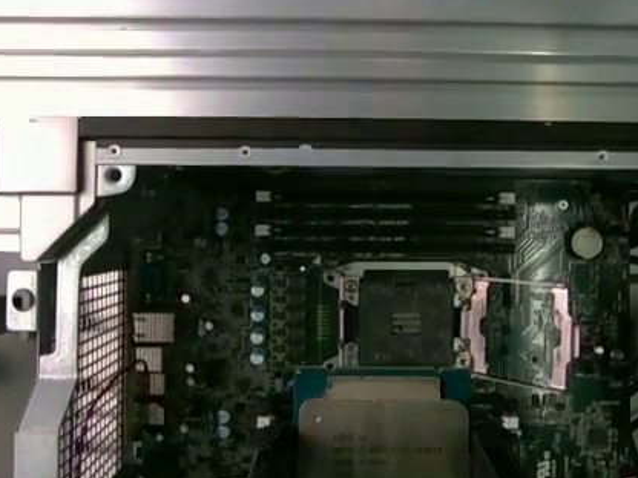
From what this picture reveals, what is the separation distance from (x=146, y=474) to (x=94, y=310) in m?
0.12

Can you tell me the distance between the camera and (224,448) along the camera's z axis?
385 millimetres

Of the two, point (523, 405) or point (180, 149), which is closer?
point (180, 149)

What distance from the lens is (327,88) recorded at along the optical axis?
15.89 inches

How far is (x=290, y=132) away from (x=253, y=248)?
0.526ft

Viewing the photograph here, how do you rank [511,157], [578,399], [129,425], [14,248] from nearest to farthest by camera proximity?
[511,157] → [129,425] → [578,399] → [14,248]

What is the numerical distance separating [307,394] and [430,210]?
243mm

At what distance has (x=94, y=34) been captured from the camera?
0.41 m

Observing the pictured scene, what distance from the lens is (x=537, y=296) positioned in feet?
1.25

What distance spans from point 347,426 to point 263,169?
0.398ft

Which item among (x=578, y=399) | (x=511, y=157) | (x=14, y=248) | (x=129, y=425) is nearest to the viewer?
(x=511, y=157)

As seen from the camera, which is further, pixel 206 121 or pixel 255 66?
pixel 255 66

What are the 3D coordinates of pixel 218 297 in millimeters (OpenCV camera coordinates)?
(-62, 36, 384)

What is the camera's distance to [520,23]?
40.0cm

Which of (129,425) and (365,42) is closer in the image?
(129,425)

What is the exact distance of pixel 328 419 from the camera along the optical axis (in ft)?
0.50

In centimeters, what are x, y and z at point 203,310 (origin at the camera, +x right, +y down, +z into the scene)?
(-7.2, 4.4, 38.4)

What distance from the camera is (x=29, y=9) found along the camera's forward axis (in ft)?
1.33

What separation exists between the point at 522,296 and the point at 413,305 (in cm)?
7.0

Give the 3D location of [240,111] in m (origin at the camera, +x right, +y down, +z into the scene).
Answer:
(-0.052, -0.085, 0.403)

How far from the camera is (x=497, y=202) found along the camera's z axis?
370mm

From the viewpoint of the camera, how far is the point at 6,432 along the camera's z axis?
40.1 centimetres

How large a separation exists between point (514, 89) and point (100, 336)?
298mm
